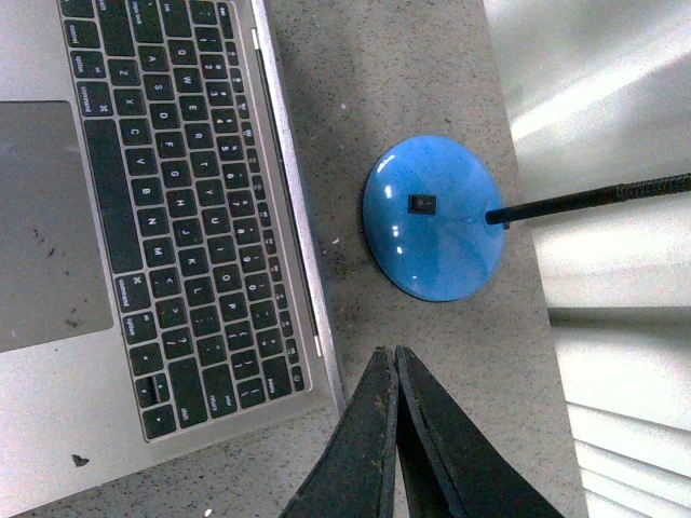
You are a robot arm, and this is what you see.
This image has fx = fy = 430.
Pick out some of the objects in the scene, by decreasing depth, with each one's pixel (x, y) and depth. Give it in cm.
- blue round object: [427, 201]; 31.2 cm
- black rod: [610, 194]; 25.5 cm
- silver laptop: [161, 294]; 25.5 cm

